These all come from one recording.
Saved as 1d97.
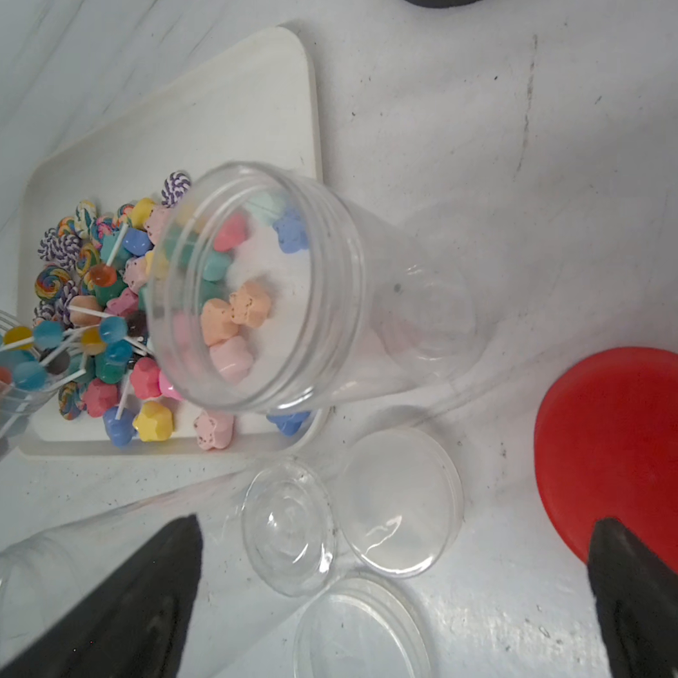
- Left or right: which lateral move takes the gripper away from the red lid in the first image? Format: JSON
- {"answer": "left"}
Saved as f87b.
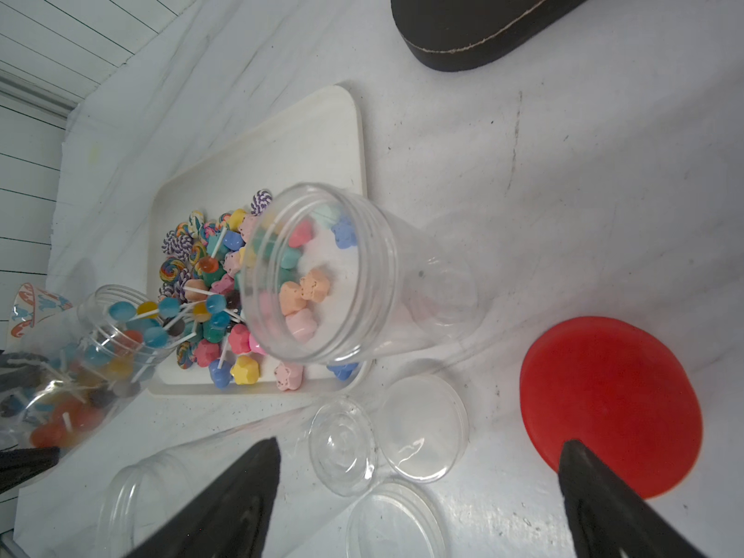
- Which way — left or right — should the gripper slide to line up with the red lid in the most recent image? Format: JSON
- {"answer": "right"}
